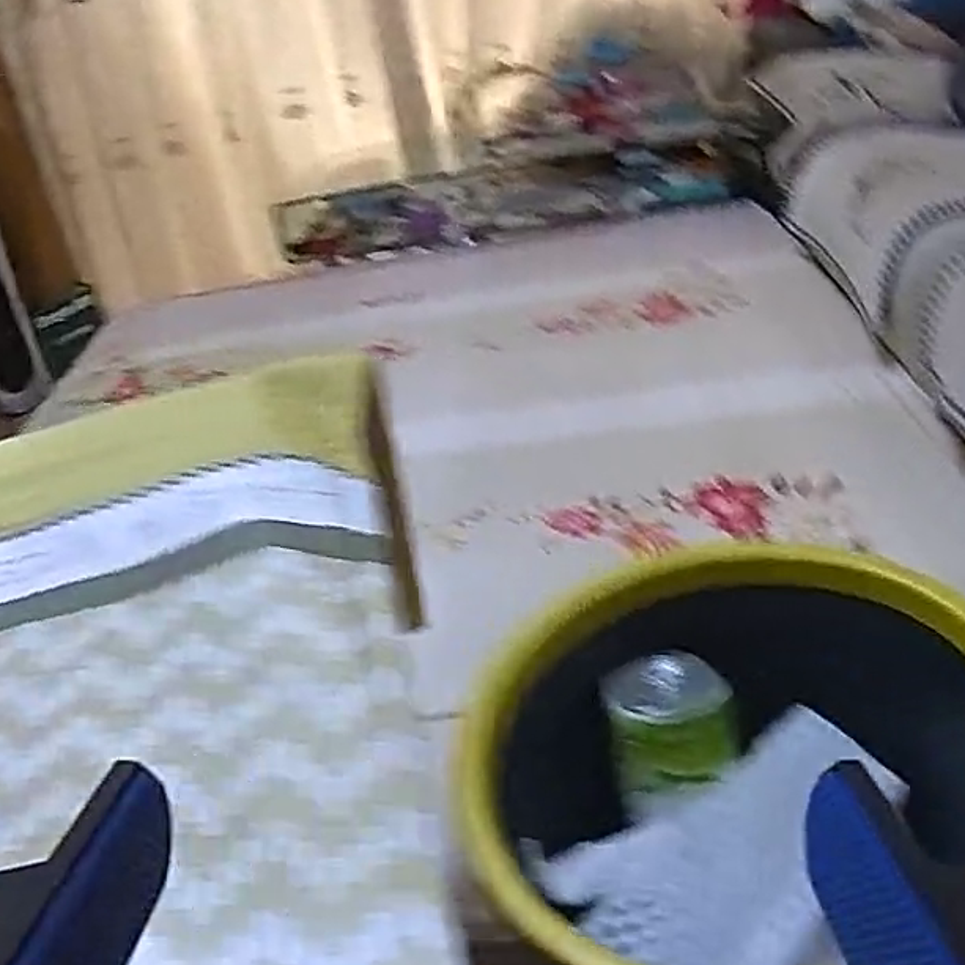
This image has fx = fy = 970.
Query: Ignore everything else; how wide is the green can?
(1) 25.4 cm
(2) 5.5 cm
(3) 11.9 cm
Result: (2) 5.5 cm
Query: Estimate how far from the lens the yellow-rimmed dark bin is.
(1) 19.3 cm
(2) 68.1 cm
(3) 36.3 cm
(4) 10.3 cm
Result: (3) 36.3 cm
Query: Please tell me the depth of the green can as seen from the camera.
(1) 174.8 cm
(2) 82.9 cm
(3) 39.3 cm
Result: (3) 39.3 cm
